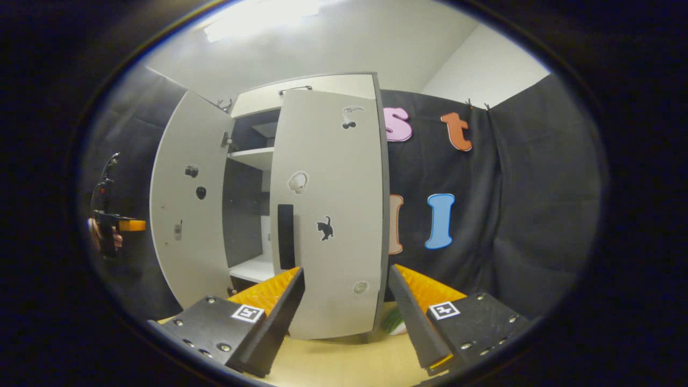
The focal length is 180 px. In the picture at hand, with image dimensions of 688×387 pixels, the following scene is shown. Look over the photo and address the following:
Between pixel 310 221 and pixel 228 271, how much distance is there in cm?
38.1

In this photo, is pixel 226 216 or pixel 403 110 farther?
pixel 403 110

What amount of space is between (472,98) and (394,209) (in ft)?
4.258

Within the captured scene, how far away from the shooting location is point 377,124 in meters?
0.418

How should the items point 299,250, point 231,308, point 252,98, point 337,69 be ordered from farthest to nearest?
point 337,69 → point 252,98 → point 299,250 → point 231,308

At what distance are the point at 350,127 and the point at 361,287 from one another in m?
0.460

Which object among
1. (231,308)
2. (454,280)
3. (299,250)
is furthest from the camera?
(454,280)

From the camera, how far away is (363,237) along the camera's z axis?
394mm

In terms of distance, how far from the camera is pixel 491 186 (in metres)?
0.724

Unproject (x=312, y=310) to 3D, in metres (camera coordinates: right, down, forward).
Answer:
(-0.089, 0.350, 0.372)

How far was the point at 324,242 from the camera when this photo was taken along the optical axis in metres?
0.381

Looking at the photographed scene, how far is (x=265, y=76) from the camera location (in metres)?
1.342

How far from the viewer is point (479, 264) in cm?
73.3

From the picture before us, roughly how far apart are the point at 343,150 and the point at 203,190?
39.4cm

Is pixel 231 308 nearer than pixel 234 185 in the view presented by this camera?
Yes

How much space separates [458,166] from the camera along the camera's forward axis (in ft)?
2.476

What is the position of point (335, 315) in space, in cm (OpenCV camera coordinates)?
(-2.8, 37.8, 37.9)

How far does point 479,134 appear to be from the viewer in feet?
2.410

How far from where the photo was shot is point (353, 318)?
1.243 ft

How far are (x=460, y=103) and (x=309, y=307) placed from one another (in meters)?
1.379

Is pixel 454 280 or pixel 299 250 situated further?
pixel 454 280

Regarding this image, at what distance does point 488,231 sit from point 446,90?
5.265ft

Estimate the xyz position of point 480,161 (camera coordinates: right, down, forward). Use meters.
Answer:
(0.776, -0.234, 0.741)
